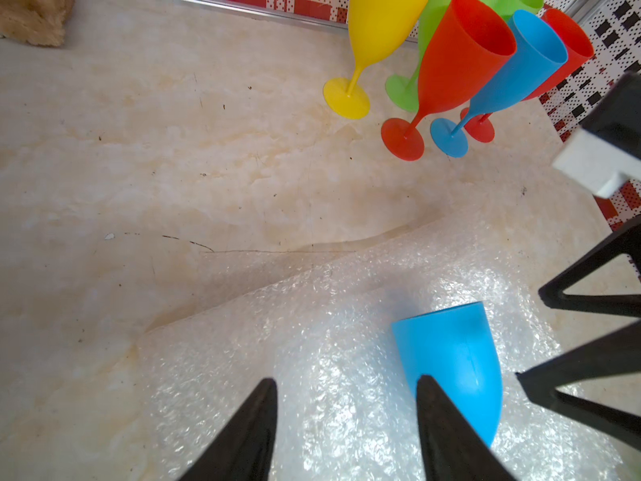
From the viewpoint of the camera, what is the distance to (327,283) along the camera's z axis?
0.286m

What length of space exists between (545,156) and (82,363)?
73.4 centimetres

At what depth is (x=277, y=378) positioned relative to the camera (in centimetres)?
24.5

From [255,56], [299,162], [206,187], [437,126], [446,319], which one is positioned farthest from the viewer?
[437,126]

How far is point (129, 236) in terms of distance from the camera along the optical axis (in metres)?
0.268

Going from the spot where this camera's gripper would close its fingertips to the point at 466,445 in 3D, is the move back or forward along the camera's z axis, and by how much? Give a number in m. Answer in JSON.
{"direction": "back", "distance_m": 0.033}

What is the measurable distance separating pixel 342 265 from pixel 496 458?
244 mm

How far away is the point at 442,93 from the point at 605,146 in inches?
8.94

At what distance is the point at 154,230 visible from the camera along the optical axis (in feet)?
0.903

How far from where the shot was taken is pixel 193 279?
268 millimetres

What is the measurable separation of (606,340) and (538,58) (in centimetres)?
30.7

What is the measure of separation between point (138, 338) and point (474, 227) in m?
0.410

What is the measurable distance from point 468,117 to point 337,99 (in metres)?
0.203

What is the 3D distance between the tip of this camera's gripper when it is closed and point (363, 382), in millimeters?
178

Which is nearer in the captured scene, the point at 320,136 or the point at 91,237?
the point at 91,237

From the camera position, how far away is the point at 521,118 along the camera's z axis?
1.727 feet

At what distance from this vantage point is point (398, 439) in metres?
0.245

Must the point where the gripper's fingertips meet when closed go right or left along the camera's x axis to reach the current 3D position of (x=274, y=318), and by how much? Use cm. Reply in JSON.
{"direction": "left", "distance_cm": 5.1}

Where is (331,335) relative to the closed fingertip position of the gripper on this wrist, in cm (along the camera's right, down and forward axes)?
(0.3, 3.7, 16.8)

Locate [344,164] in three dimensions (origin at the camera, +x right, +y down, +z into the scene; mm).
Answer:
(34, -97, 363)

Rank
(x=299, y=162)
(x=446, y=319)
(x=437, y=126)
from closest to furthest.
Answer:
(x=446, y=319), (x=299, y=162), (x=437, y=126)

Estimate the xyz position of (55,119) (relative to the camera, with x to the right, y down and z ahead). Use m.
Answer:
(-0.258, -0.111, 0.289)

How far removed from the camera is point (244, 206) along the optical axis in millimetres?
307

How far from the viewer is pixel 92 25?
0.337m

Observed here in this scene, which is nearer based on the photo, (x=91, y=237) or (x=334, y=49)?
(x=91, y=237)

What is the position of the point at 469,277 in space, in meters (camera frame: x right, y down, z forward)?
(0.197, 0.046, 0.339)

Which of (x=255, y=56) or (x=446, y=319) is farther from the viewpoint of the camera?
(x=255, y=56)
